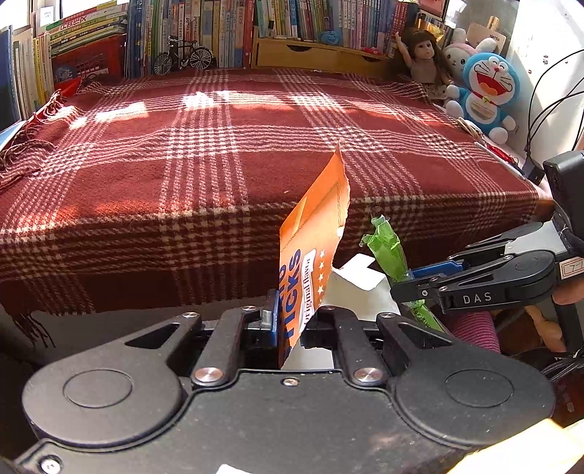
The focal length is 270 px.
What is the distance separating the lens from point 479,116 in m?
0.562

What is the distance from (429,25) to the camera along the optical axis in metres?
0.599

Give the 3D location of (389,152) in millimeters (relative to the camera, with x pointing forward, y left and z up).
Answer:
(353, -139, 108)

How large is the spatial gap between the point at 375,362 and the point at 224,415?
1.56 inches

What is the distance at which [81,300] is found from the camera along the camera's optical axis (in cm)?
24.8

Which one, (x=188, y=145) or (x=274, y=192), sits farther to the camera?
(x=188, y=145)

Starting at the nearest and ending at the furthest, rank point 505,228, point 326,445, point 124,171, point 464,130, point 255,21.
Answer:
point 326,445 → point 124,171 → point 505,228 → point 464,130 → point 255,21

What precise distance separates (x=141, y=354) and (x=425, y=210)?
1.070ft

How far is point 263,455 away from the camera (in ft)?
0.118

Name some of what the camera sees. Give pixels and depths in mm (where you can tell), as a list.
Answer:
- brown-haired doll [423,58]: 620 mm
- green wrapper [386,248]: 231 mm
- dark red plaid blanket [226,153]: 300 mm
- small black model bicycle [182,56]: 591 mm
- torn orange cardboard snack box [313,233]

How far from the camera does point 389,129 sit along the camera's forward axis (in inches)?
16.82

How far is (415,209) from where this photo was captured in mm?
301

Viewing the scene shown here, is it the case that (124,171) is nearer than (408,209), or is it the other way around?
(124,171)

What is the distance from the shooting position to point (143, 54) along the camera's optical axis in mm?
534

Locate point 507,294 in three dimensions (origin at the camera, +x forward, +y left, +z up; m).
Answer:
(0.131, -0.141, -0.042)

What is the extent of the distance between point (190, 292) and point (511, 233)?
1.121 ft

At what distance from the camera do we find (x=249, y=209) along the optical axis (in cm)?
24.8

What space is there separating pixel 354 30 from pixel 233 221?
76.6cm
